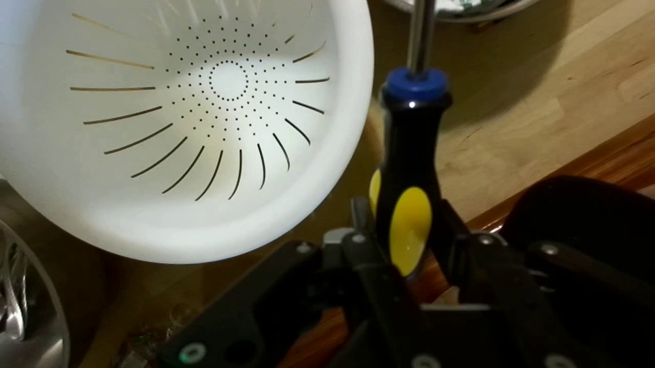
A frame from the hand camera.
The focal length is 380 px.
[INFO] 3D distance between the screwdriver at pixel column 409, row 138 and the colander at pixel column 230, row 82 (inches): 11
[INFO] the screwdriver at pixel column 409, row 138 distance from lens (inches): 5
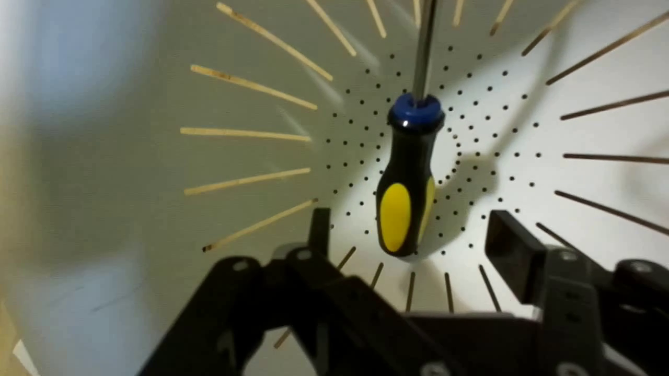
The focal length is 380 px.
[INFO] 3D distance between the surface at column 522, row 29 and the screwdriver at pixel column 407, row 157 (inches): 3
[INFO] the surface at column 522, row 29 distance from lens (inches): 7
